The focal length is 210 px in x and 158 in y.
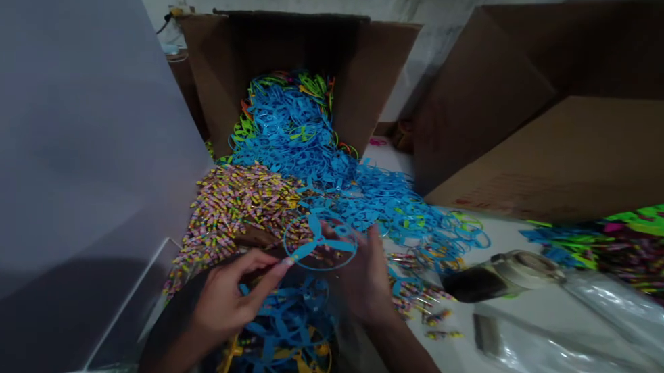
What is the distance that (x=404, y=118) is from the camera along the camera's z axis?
43.51 inches

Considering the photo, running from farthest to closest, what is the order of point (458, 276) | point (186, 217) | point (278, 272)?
point (458, 276) → point (186, 217) → point (278, 272)

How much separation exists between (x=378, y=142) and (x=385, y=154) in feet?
0.376

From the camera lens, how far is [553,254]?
0.719 metres

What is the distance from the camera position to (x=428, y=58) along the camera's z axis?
929 mm

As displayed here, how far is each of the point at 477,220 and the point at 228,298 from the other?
784mm

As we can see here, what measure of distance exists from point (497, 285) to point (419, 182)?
0.465m

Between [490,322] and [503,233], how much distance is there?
37.2cm

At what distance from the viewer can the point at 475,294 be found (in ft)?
1.650

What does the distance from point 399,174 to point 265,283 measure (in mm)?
796

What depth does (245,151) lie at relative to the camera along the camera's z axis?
0.702 m

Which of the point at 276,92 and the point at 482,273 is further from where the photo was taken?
the point at 276,92

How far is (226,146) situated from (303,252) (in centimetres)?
61.3

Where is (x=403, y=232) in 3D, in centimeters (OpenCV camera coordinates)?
(17.8, 16.2, 62.8)

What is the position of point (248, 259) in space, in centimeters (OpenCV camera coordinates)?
(-9.6, 11.1, 22.9)

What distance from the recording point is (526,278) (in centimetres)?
41.4

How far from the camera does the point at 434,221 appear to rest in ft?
2.254

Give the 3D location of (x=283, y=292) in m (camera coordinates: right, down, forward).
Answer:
(-0.090, 0.253, 0.374)

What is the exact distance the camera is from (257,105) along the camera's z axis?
724 millimetres

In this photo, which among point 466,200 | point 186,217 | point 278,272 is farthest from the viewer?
point 466,200

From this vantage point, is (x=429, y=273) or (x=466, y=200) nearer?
(x=429, y=273)

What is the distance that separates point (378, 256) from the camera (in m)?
0.275
